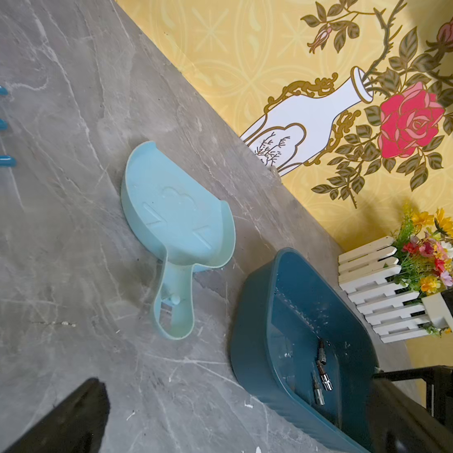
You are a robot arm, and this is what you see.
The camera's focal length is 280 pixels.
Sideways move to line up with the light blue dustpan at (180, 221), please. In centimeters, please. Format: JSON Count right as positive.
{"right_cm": -6.0}
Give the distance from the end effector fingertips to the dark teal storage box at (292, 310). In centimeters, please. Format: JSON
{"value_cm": 32.8}
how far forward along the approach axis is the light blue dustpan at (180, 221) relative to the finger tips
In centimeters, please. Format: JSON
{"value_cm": 22.6}
